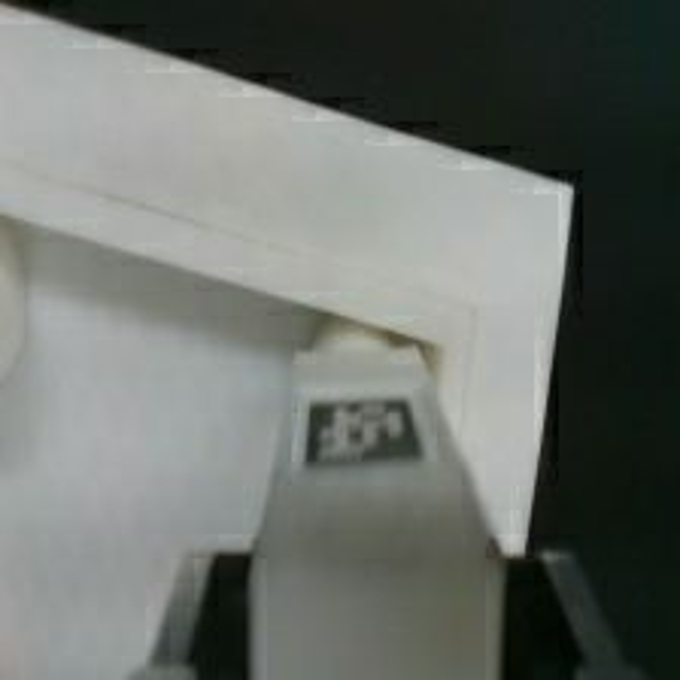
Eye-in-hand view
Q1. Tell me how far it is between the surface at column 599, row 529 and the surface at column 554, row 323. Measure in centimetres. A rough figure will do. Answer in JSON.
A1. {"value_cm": 6}

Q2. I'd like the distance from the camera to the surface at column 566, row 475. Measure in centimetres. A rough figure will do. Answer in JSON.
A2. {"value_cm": 15}

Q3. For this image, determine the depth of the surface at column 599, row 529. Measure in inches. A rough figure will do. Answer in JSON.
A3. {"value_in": 6}

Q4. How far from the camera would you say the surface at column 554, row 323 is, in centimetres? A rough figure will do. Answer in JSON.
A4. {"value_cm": 12}

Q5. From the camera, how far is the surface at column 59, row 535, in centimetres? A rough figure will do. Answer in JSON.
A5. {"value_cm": 15}

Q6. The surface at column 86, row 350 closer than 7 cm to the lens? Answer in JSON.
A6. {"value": false}

